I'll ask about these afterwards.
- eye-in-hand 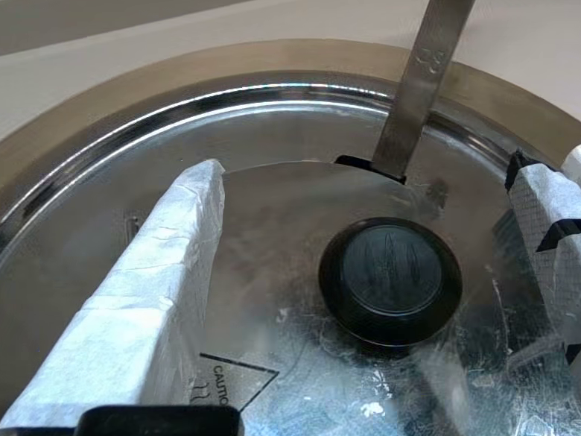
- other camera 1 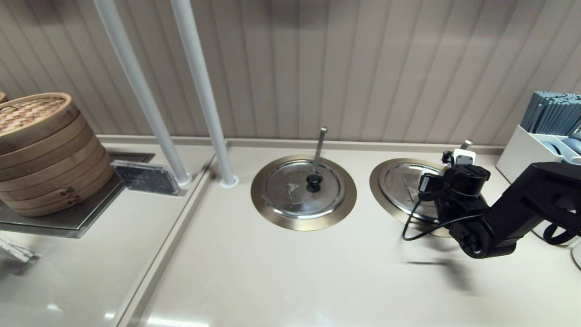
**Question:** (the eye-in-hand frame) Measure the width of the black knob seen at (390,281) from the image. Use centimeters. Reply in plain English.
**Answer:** Measured across, the black knob seen at (390,281) comes to 4.4 centimetres.

